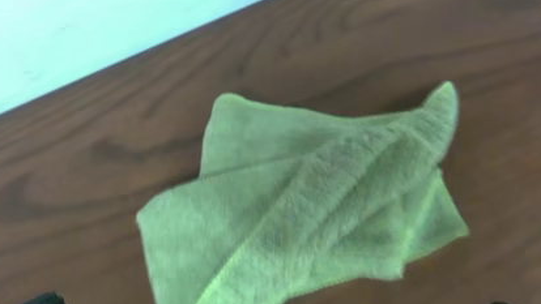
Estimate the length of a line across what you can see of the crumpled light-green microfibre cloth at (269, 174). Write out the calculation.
Physical size ≈ 13.8 cm
Endpoints: (214, 103), (350, 278)
Size in the image = √((350 − 214)² + (278 − 103)²) = 222 px
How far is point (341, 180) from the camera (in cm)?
21.7
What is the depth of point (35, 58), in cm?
33.0
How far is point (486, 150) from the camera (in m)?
0.265
